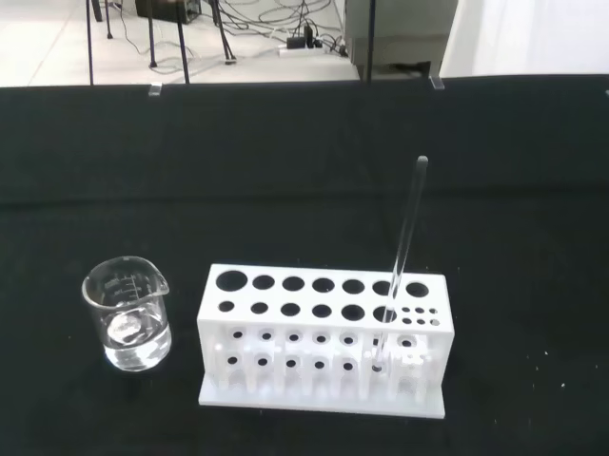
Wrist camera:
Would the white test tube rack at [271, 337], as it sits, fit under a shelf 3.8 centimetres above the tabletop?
No

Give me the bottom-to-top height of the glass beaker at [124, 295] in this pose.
About 9.4 centimetres

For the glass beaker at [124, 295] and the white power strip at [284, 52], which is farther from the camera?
The white power strip

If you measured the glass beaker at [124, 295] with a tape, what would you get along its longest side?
About 11.4 centimetres

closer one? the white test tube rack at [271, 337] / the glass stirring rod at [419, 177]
The glass stirring rod

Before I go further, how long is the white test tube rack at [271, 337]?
About 22.7 centimetres

